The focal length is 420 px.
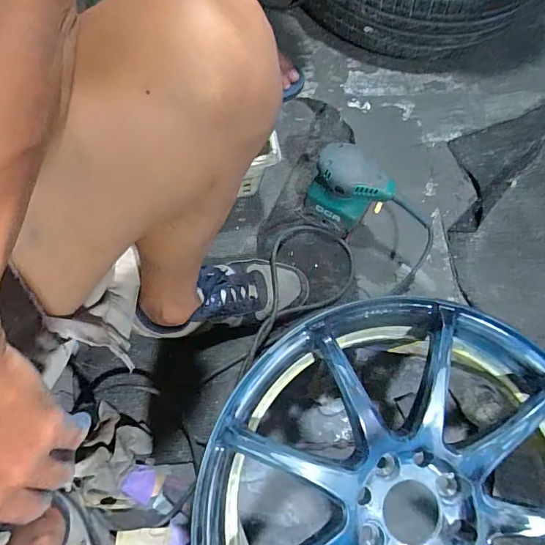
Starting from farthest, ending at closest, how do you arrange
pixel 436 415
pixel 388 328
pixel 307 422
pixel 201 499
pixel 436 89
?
pixel 436 89
pixel 307 422
pixel 388 328
pixel 436 415
pixel 201 499

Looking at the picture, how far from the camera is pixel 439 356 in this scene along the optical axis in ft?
1.419

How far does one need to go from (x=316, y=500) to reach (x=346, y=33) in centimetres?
77.4

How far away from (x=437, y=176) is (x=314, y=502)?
1.839 ft

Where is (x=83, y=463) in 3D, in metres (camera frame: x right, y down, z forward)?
(-0.235, 0.238, 0.518)

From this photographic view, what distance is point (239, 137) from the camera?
9.37 inches

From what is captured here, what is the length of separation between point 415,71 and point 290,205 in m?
0.379

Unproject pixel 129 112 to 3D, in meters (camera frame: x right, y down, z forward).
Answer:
(-0.074, -0.082, 0.214)

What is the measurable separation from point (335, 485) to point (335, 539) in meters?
0.047

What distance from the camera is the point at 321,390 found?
0.592 metres

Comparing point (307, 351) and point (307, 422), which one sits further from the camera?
point (307, 422)

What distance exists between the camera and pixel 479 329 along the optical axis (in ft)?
1.483

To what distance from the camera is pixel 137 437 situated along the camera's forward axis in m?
0.558

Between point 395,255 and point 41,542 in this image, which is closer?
point 41,542

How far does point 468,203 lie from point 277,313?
0.387 metres

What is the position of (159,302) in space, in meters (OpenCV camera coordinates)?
(-0.141, 0.037, 0.518)

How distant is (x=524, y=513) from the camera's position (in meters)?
0.403

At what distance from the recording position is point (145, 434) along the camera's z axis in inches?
22.48

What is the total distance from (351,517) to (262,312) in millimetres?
286

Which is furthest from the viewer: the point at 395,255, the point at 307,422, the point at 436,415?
the point at 395,255

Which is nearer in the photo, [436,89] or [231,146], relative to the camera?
[231,146]

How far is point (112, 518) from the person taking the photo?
55.8 centimetres

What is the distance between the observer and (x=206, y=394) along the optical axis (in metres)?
0.597
